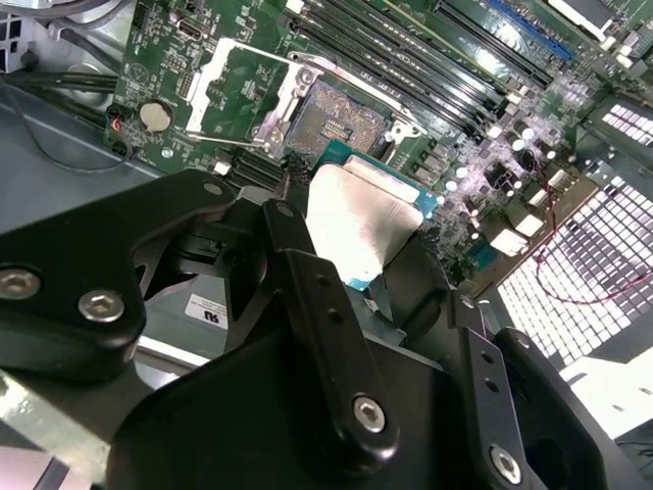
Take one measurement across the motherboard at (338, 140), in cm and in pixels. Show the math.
True size ≈ 33.0 cm
Edges: (108, 140), (574, 140)
Size in pixels = 574 − 108 = 466 px
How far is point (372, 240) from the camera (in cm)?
15.2
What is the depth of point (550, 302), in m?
0.262
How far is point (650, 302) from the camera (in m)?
0.205
